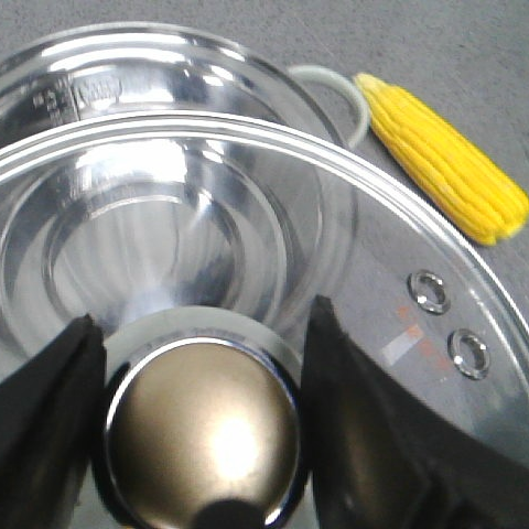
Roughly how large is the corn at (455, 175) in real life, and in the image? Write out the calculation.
True span ≈ 17.8 cm
Opposite edges: (356, 83), (516, 232)
Span in the image = √((516 − 356)² + (232 − 83)²) = 219 px
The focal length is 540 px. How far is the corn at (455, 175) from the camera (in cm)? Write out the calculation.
Depth = focal length × true span / span in the image = 540 × 17.8 / 219 = 43.9 cm
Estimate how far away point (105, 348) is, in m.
0.11
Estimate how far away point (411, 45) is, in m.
0.54
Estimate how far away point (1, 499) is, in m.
0.07
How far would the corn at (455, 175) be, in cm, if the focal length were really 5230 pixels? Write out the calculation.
Depth = focal length × true span / span in the image = 5230 × 17.8 / 219 = 425.1 cm
